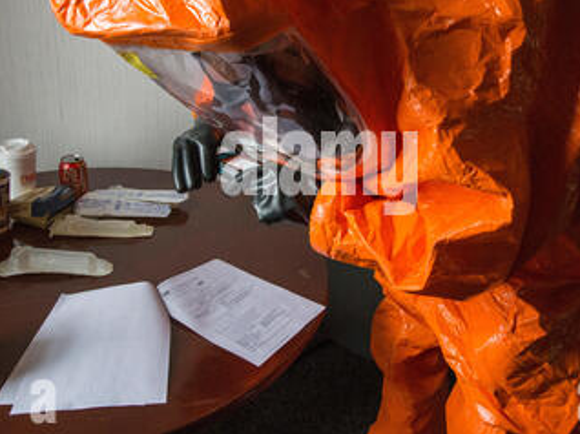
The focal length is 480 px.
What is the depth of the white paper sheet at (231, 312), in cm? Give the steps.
Edges: (166, 280), (295, 336)
Real size ≈ 22.7 cm
Size in pixels = √((295 − 166)² + (336 − 280)²) = 141 px
Distance from the camera = focal length × real size / size in pixels = 480 × 22.7 / 141 = 77.3 cm
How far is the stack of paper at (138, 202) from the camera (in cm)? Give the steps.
Edges: (78, 200), (182, 203)
Real size ≈ 23.9 cm
Size in pixels = √((182 − 78)² + (203 − 200)²) = 104 px
Distance from the camera = focal length × real size / size in pixels = 480 × 23.9 / 104 = 110.3 cm
